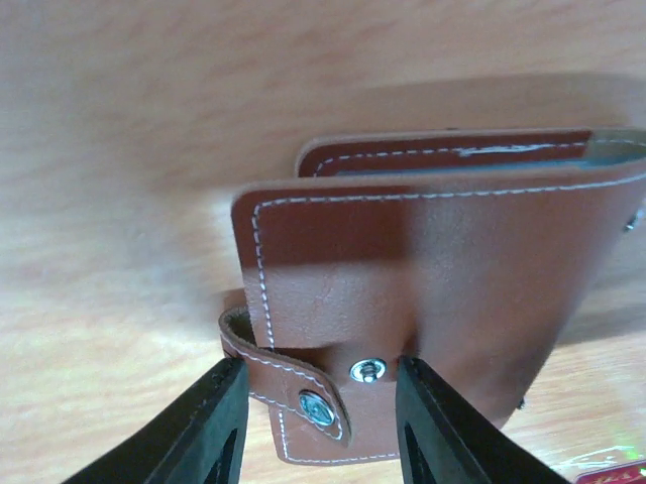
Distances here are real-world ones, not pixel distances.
Operator: How far is the spot at (297, 268) located from the spot at (345, 266)?
Robot: approximately 0.4 in
Operator: Is the spot at (297, 268) nearer than 1.6 in to the camera or not? (Y/N)
Robot: N
Operator: Work out how far the spot at (303, 105) is from the spot at (518, 175).
Robot: approximately 1.5 in
Operator: please estimate depth for the spot at (303, 105)
Robot: approximately 2.6 in
Operator: Roughly how far is the spot at (189, 170) from the spot at (49, 182) in the actual scene?
Robot: approximately 1.0 in
Operator: If I'm looking through this camera, how far away is the spot at (49, 182)?
Robot: approximately 2.7 in
Operator: Estimate the distance between the camera and the spot at (434, 444).
Robot: approximately 2.8 in
Operator: what is distance of the spot at (189, 170) to the camera
Robot: approximately 2.8 in
